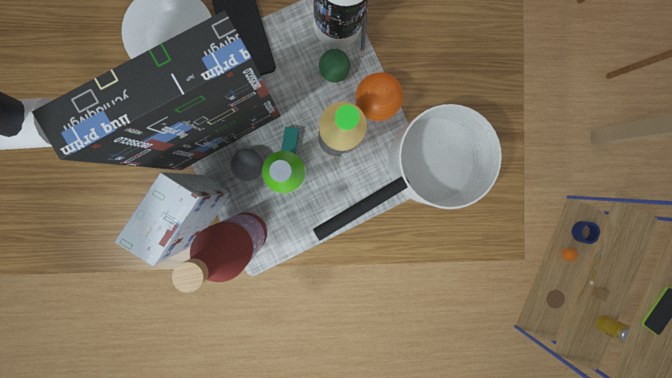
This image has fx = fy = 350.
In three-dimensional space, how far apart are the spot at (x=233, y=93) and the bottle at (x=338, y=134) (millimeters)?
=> 142
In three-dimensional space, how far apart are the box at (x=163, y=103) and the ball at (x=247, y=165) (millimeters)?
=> 255
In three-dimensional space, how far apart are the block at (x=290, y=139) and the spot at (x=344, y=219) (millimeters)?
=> 186
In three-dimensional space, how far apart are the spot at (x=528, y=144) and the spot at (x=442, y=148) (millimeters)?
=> 1220
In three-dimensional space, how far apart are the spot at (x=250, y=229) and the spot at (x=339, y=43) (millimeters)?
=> 363
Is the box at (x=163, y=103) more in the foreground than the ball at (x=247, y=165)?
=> Yes
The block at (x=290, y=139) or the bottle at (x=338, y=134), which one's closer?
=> bottle
